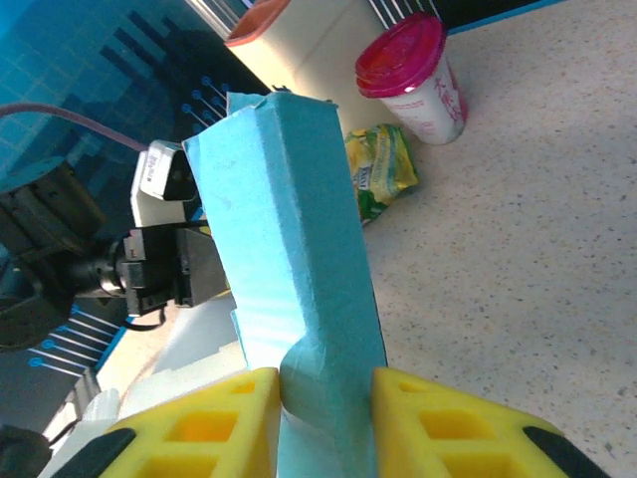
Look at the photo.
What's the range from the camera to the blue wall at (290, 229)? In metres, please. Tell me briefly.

In camera coordinates, the blue wall at (290, 229) has a depth of 0.081 m.

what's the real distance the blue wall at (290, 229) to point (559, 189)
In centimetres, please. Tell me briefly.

The direct distance between the blue wall at (290, 229) and point (559, 189) works out to 30.3 cm.

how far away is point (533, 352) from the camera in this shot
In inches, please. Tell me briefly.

Point (533, 352) appears at a camera distance of 10.2 in.

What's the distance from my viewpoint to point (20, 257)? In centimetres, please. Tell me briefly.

The z-distance from the camera to point (20, 257) is 30.5 cm.

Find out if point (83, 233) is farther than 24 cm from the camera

yep

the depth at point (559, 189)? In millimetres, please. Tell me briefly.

Point (559, 189) lies at roughly 308 mm from the camera.

